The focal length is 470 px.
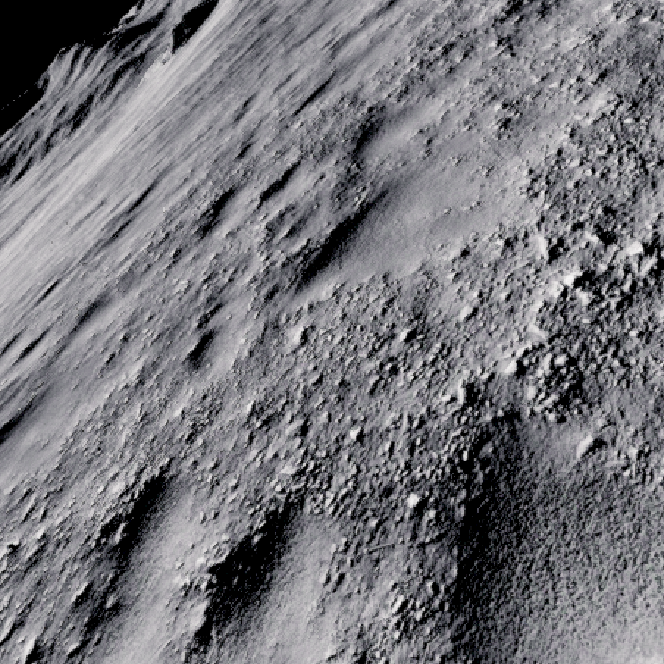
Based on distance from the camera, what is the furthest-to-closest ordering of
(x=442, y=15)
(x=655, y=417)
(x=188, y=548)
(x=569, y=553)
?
(x=442, y=15), (x=188, y=548), (x=655, y=417), (x=569, y=553)

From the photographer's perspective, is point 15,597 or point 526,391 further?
point 15,597

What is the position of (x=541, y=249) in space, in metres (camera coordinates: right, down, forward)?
(1.11, -0.44, 2.42)

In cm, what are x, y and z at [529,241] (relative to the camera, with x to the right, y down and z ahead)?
(108, -49, 251)

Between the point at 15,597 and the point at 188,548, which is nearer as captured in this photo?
the point at 188,548

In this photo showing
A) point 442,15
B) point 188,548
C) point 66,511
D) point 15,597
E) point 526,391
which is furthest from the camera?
point 442,15

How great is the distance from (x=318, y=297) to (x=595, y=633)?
2.48 metres

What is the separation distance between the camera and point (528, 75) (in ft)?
12.1

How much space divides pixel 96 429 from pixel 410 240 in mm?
2952

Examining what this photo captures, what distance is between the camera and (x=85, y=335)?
5.64 meters

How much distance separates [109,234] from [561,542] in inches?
340

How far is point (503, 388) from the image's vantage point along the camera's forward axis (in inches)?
79.8

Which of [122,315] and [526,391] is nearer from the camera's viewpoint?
[526,391]

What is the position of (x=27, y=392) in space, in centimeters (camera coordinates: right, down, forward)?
(-337, 69, 549)

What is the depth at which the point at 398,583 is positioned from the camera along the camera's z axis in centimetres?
176

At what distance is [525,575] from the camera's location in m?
1.53

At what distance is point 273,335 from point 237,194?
311cm

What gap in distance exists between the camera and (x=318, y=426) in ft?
8.32

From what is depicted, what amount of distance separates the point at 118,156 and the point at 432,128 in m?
14.6

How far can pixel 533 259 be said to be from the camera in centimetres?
240

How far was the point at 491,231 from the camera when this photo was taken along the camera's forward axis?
2740 mm

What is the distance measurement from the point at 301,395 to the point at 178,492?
940mm

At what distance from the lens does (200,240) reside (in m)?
5.56
